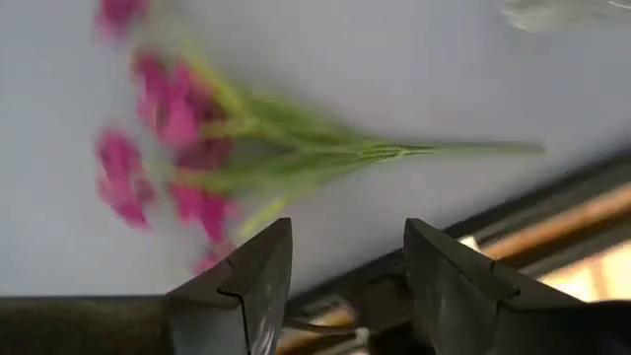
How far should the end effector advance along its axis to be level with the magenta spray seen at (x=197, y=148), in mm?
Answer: 119 mm forward.
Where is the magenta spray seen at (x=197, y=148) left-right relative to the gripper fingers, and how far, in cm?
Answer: It comes to 9.6 cm to the left.
